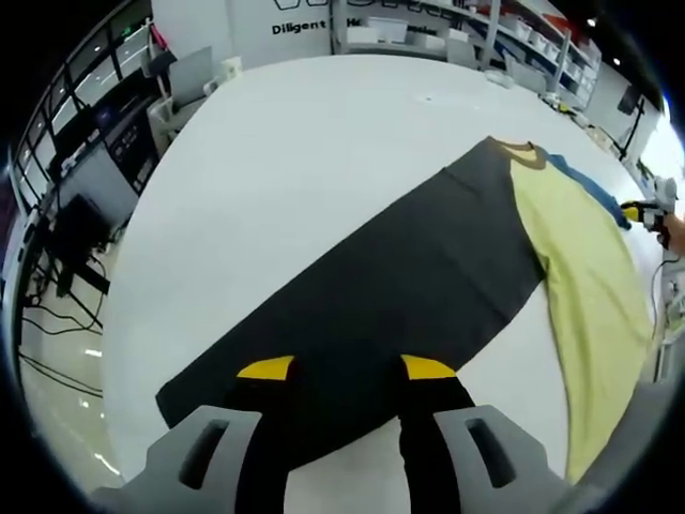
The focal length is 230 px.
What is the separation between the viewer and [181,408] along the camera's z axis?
0.330 ft

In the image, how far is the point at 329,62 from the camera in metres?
0.528

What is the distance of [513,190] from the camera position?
0.201 m

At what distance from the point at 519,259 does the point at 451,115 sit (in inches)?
11.07

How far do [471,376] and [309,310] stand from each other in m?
0.116

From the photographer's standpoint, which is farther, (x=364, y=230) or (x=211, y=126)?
(x=211, y=126)

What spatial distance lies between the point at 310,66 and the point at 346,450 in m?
0.795

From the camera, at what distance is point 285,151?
234mm

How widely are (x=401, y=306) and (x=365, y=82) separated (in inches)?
18.24

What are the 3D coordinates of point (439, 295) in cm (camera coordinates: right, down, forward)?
(6.3, 2.7, 14.5)

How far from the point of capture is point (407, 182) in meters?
0.202

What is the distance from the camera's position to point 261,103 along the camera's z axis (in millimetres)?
334

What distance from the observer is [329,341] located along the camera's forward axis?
0.132m

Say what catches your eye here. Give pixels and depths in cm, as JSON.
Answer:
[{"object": "white table", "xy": [321, 129], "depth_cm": 26.0}, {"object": "dark grey sleeve", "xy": [407, 278], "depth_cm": 15.2}]

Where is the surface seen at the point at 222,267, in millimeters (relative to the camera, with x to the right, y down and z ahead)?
(-98, 9, 159)

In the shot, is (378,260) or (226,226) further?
(226,226)

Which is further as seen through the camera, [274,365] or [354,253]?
[354,253]

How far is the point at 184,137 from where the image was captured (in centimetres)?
29.7
